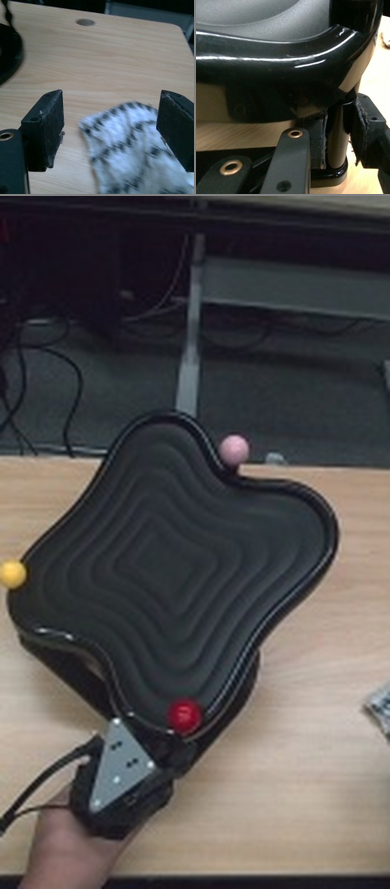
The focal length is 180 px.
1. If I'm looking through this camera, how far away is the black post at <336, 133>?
88 mm.
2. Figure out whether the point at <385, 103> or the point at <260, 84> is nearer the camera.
The point at <260, 84>.
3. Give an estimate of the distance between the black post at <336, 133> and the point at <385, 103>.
124 mm.
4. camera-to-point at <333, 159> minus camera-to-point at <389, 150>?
38 mm.
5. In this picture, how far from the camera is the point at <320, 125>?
79 mm.
